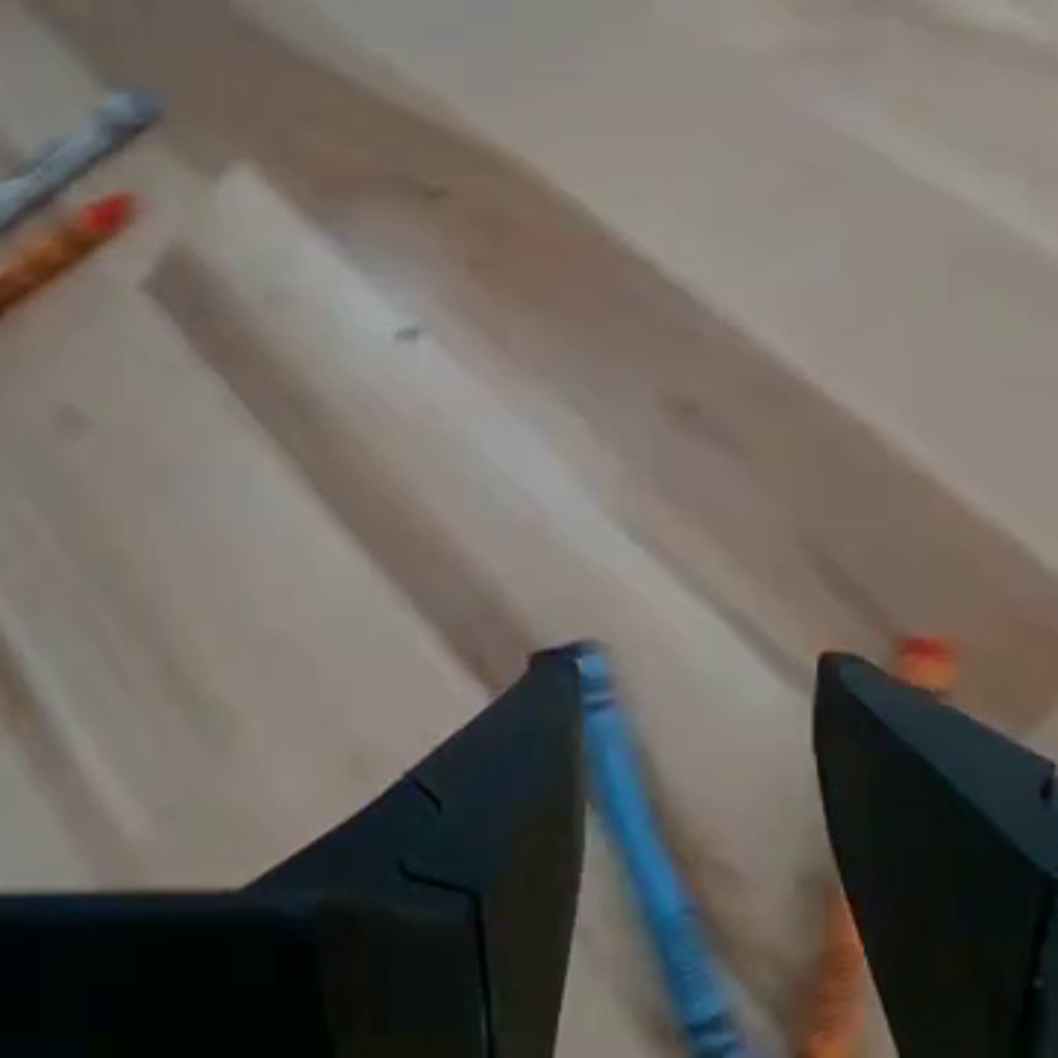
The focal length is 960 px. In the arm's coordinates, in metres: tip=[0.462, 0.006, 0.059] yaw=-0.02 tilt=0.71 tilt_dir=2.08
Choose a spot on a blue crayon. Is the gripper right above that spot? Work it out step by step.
Blue crayon: at (636, 824)
Where the gripper would land: (831, 713)
Gap right in the image ~ -0.034 m
Gap up in the image ~ -0.019 m
Image right, in the arm's axes = (cos(yaw), sin(yaw)) = (cos(-0.02), sin(-0.02)) = (1.000, -0.020)
Image up, in the arm's axes = (-sin(yaw), cos(yaw)) = (0.020, 1.000)
Move = gap right * image right + gap up * image up = -0.034 * (1.000, -0.020) + (-0.019) * (0.020, 1.000) = (-0.034, -0.018) m
Target = tip + move = (0.462, 0.006) + (-0.034, -0.018) = (0.428, -0.012) m
Distance to move = sqrt((-0.034)**2 + (-0.018)**2) = 0.038 m
Lined up (within 0.02 m)? 0.038 >= 0.02, so no
